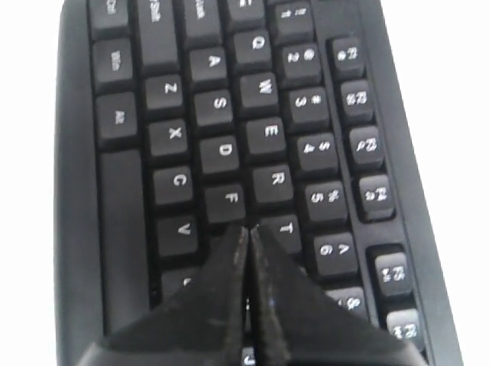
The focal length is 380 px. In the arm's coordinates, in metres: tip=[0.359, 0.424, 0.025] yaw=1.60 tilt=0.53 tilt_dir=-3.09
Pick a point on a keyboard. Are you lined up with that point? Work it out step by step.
Keyboard: at (209, 114)
Spot straight below the gripper: (248, 267)
Offset right in the image ~ -0.016 m
Offset up in the image ~ 0.059 m
Image right, in the arm's axes = (cos(yaw), sin(yaw)) = (cos(1.60), sin(1.60)) = (-0.029, 1.000)
Image up, in the arm's axes = (-sin(yaw), cos(yaw)) = (-1.000, -0.029)
Move = offset right * image right + offset up * image up = -0.016 * (-0.029, 1.000) + 0.059 * (-1.000, -0.029) = (-0.059, -0.018) m
Target = tip + move = (0.359, 0.424) + (-0.059, -0.018) = (0.300, 0.406) m
Length of the move = sqrt((-0.059)**2 + (-0.018)**2) = 0.062 m
Lined up (within 0.02 m)? 0.062 >= 0.02, so no
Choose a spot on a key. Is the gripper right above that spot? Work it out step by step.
Key: at (112, 59)
Spot straight below the gripper: (248, 267)
Offset right in the image ~ -0.057 m
Offset up in the image ~ 0.083 m
Image right, in the arm's axes = (cos(yaw), sin(yaw)) = (cos(1.60), sin(1.60)) = (-0.029, 1.000)
Image up, in the arm's axes = (-sin(yaw), cos(yaw)) = (-1.000, -0.029)
Move = offset right * image right + offset up * image up = -0.057 * (-0.029, 1.000) + 0.083 * (-1.000, -0.029) = (-0.081, -0.059) m
Target = tip + move = (0.359, 0.424) + (-0.081, -0.059) = (0.278, 0.365) m
Length of the move = sqrt((-0.081)**2 + (-0.059)**2) = 0.100 m
Lined up (within 0.02 m)? 0.100 >= 0.02, so no
